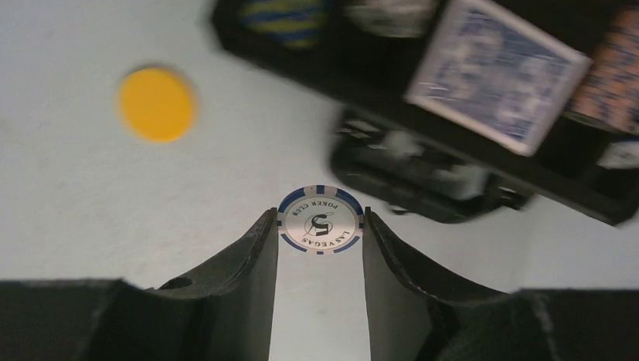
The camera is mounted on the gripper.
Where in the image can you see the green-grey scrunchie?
No green-grey scrunchie in this image
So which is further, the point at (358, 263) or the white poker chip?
The point at (358, 263)
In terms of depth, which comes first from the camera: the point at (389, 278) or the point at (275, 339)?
The point at (389, 278)
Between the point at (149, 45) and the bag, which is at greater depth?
No bag visible
